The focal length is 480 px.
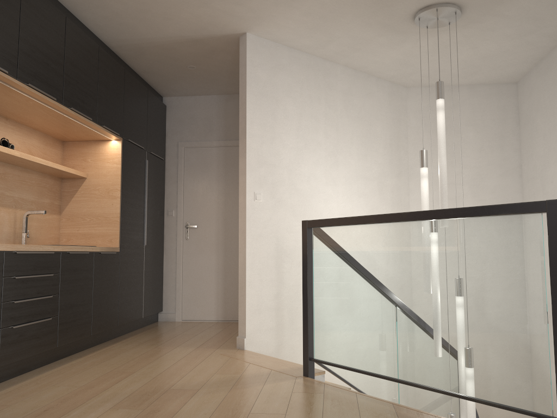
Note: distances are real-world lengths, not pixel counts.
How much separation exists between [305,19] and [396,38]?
918 millimetres

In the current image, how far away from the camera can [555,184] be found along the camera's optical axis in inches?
180

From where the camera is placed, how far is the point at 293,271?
4.33 meters

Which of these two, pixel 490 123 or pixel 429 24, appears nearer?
pixel 429 24

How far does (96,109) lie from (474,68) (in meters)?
3.76

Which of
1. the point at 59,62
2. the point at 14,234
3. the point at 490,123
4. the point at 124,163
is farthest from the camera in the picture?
the point at 490,123

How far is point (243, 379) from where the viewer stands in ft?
9.96

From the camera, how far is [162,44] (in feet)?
14.5

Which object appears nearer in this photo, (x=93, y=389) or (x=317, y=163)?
(x=93, y=389)

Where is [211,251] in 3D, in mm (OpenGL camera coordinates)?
(-784, -502, -5674)

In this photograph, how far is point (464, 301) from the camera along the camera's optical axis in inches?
90.1

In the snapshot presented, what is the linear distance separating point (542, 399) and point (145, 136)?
14.4 feet

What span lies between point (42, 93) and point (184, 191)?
2.55 metres

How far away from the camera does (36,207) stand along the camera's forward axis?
4.25 metres

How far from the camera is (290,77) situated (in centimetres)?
447

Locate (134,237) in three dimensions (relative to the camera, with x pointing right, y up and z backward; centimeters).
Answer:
(-146, -28, -489)

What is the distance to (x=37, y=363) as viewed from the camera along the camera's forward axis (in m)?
3.34

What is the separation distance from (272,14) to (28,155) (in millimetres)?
2219

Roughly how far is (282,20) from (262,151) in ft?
3.56

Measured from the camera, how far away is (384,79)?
5.33 meters

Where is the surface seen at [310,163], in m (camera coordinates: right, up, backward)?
(0.30, 0.43, -4.55)

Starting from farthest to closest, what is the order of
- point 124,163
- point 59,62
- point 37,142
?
point 124,163 > point 37,142 > point 59,62

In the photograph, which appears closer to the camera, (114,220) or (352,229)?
(352,229)
